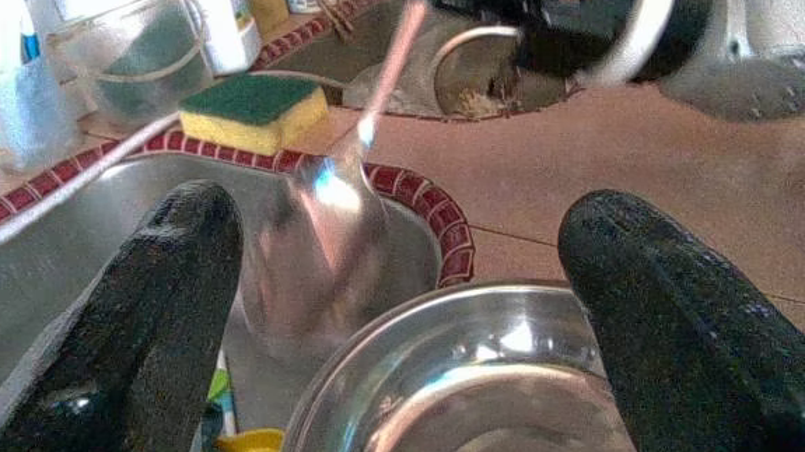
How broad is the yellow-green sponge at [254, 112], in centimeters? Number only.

10.5

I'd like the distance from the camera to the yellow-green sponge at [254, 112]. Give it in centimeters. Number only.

40.6

